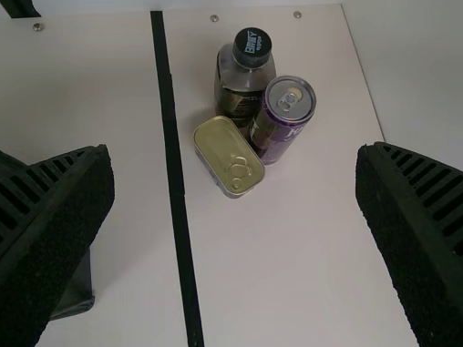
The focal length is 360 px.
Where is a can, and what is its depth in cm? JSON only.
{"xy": [289, 99], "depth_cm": 36.8}
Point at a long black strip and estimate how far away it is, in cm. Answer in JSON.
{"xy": [161, 56], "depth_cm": 53.0}
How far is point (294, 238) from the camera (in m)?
0.466
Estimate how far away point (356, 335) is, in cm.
43.4
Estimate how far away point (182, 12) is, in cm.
56.6
